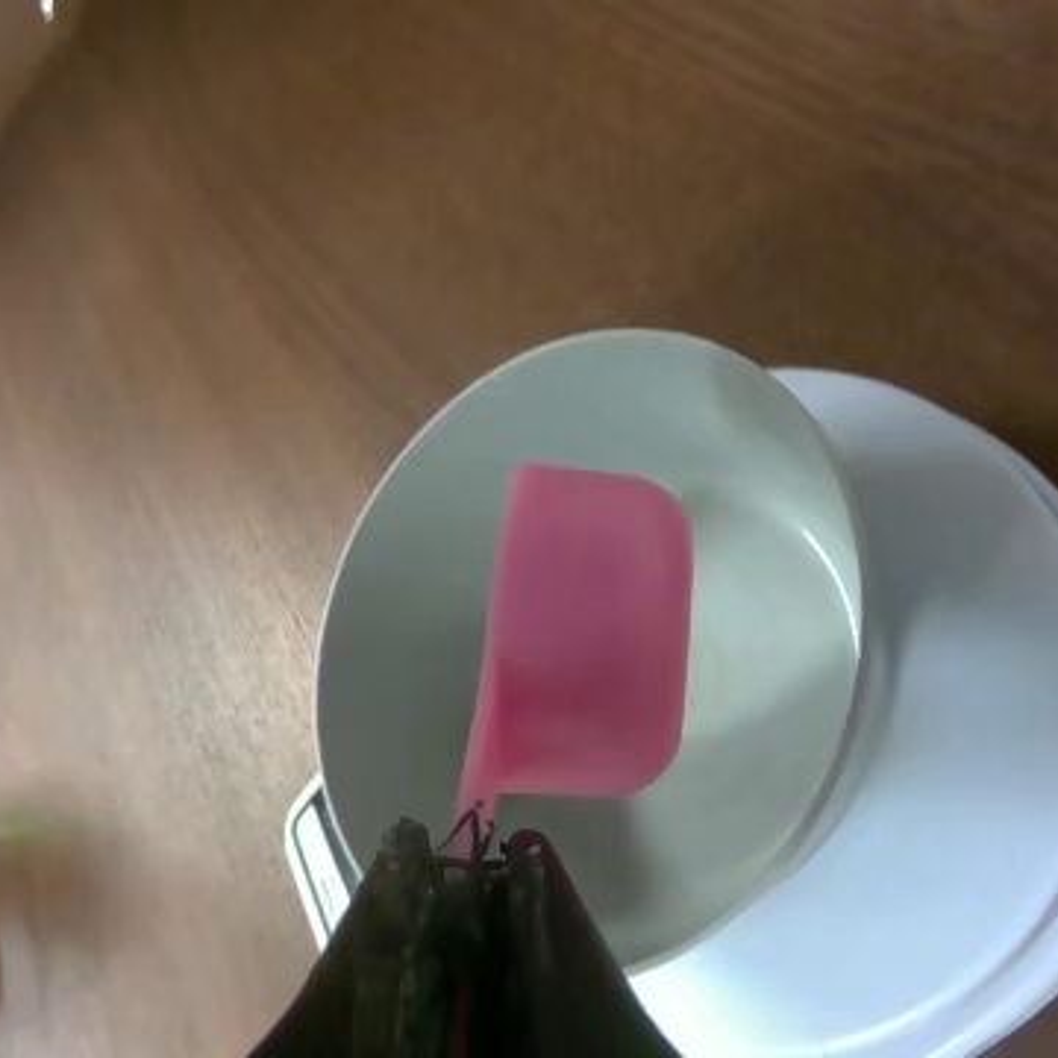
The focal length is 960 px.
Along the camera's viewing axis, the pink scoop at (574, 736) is 13.3 centimeters out.
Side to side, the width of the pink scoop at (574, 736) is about 2.9 centimeters.
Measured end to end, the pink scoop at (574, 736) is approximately 4.7 centimeters.
